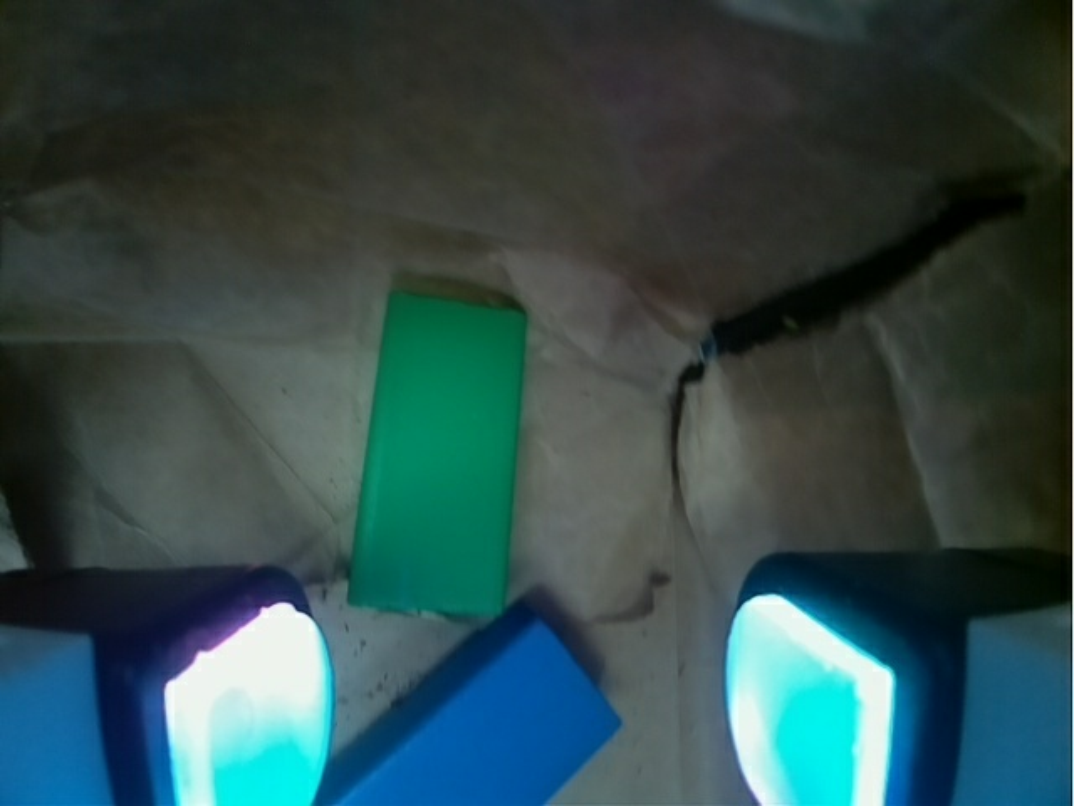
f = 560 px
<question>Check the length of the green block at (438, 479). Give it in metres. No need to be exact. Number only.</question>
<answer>0.06</answer>
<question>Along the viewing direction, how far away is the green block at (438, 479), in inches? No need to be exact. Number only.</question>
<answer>4</answer>
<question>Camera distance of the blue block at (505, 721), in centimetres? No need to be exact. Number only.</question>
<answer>11</answer>
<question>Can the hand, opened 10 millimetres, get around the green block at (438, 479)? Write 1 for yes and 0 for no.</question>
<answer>0</answer>
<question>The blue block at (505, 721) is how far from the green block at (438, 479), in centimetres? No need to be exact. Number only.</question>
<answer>5</answer>
